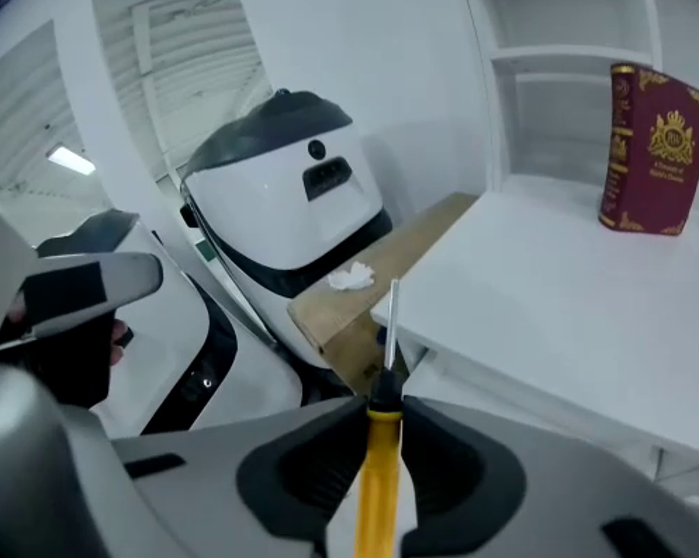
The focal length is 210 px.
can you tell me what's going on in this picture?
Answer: a gripper is holding a yellow-handled tool with a metal shaft near a white desk with a dark red book standing on it, with rounded white and black machines off to the left.
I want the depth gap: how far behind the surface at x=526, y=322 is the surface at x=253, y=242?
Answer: 39.4 cm
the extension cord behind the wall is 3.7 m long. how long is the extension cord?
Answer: the extension cord is 3.7 m long.
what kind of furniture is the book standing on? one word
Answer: desk
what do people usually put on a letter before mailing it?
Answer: a postage stamp
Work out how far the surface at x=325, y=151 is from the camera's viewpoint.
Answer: 53.7 cm
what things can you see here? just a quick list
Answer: yellow-handled screwdriver, gripper, dark red book, white desk and shelves, brown box, crumpled white tissue-like thing, white and black machines
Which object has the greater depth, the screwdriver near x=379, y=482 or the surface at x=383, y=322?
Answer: the surface at x=383, y=322
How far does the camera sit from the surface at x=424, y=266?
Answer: 25.3 cm
